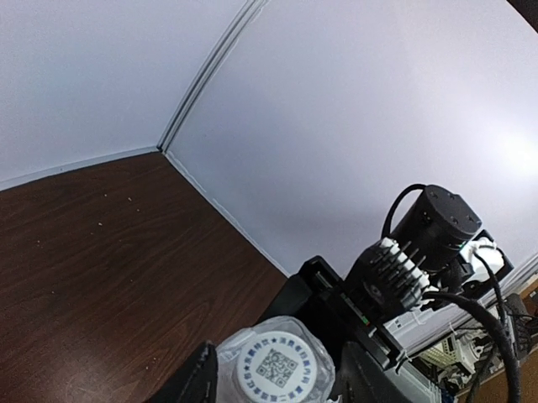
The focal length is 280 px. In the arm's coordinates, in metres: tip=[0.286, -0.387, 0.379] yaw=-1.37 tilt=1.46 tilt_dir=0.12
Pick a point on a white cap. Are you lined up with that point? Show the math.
White cap: pixel (277, 365)
Where the gripper would land, going straight down: (279, 356)
Offset right in the image: about -0.001 m
Offset up in the image: about -0.005 m
Image right, in the arm's axes = (cos(yaw), sin(yaw)) = (cos(-1.37), sin(-1.37)) = (0.199, -0.980)
Image up, in the arm's axes = (-sin(yaw), cos(yaw)) = (0.980, 0.199)
Move = offset right * image right + offset up * image up = -0.001 * (0.199, -0.980) + (-0.005) * (0.980, 0.199) = (-0.005, 0.000) m
Target = tip + move = (0.286, -0.387) + (-0.005, 0.000) = (0.281, -0.387) m
Length of the move = sqrt((-0.005)^2 + 0.000^2) = 0.005 m
Lined up (within 0.02 m)? 0.005 < 0.02, so yes
